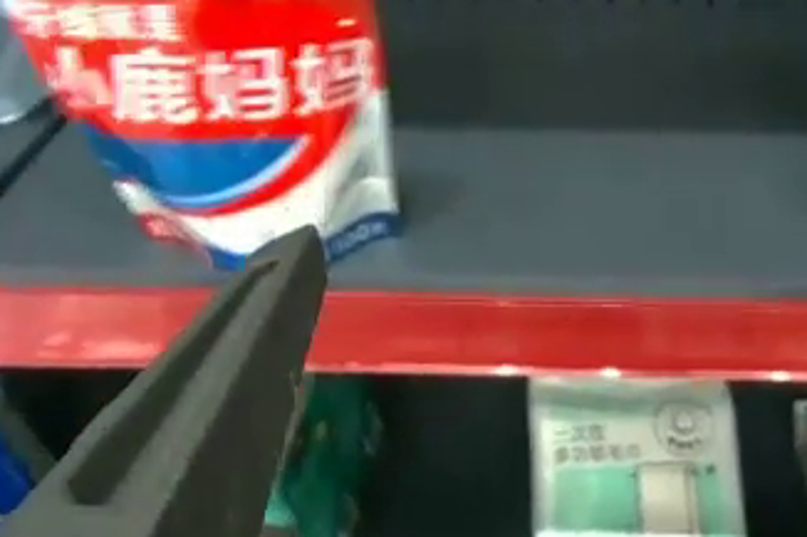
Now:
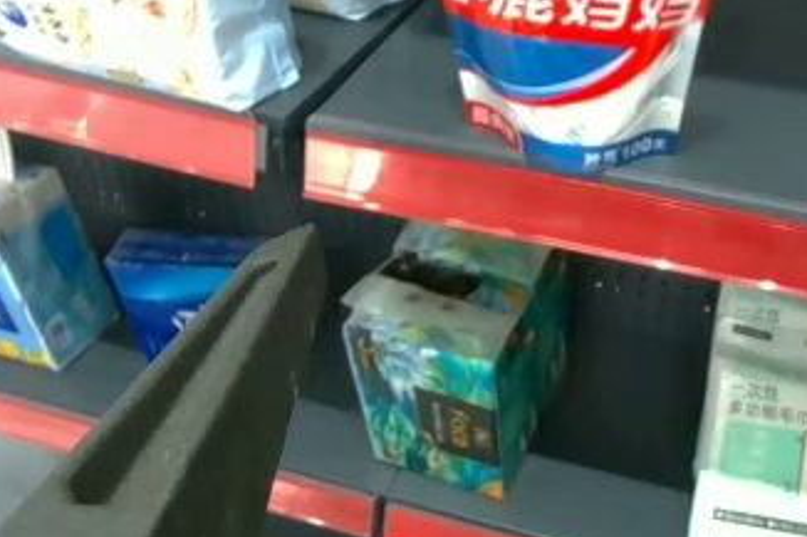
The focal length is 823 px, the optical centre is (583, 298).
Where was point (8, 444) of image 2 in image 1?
out of view
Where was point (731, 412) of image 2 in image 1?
[558, 461]
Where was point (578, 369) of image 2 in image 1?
[398, 436]
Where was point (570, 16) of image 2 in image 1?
[216, 110]
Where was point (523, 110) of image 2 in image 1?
[198, 222]
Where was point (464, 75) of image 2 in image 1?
[123, 187]
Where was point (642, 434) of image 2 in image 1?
[477, 494]
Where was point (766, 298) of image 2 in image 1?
hidden
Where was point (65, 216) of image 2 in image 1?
out of view
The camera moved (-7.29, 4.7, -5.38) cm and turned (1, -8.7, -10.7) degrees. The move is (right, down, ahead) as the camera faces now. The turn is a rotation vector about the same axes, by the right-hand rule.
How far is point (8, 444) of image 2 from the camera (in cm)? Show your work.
Same point in image 1: out of view, so can't triangulate
Estimated depth ≈ 116.3 cm
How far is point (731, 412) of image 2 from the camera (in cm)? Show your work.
Same point in image 1: (558, 461)
Lens distortion: small
Corrected for the turn = (558, 461) rotated by (-1, 8.7, 10.7) degrees = (651, 481)
Disparity in x = 651 - 731 = -80 px
Pixels from centre = 651 - 583 = 68 px
Depth = (focal length × move right - pixels from centre × move ahead) / disparity = (823 × (-7.29) - 68 × (-5.38)) / (-80) = (-5999.67 - (-365.84)) / (-80) = -5633.83 / (-80) = 70.4 cm
